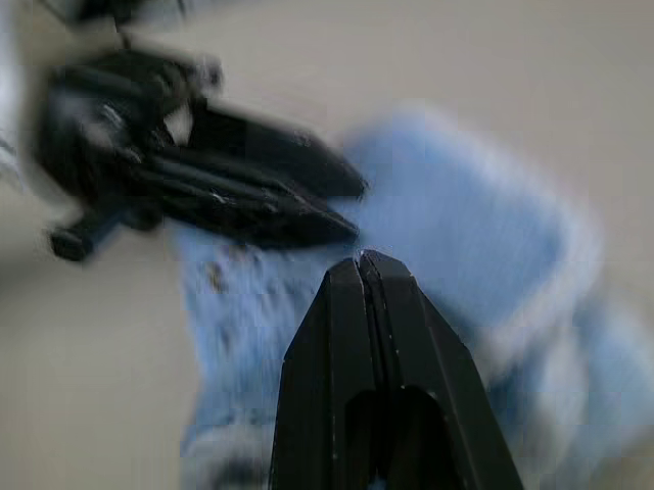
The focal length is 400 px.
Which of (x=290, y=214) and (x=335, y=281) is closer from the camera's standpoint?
(x=335, y=281)

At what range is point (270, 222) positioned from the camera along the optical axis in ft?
0.41

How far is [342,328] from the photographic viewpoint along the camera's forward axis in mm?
66

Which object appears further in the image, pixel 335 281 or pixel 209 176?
pixel 209 176

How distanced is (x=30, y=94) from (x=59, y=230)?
4.3cm

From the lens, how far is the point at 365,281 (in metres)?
0.08

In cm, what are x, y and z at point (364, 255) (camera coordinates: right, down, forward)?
(1.0, 0.2, 9.2)

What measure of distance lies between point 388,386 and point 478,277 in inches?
2.26

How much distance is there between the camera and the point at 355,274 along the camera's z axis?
81 mm

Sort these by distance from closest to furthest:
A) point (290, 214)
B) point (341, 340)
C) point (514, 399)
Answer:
1. point (341, 340)
2. point (514, 399)
3. point (290, 214)

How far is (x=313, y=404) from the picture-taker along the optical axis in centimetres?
5.8

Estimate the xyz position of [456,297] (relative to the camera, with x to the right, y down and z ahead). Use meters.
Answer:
(0.035, 0.014, 0.104)

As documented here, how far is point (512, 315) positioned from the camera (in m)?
0.10

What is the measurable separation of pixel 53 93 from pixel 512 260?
143 mm

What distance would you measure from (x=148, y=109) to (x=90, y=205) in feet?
0.12

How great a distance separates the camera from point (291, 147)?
151mm

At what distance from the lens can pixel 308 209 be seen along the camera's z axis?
125 mm

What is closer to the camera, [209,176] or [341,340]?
[341,340]

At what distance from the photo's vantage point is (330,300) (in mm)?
72

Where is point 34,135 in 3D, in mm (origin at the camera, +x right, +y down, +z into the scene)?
(-90, -34, 125)

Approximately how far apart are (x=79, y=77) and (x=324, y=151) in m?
0.08

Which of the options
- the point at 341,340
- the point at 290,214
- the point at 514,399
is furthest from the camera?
the point at 290,214
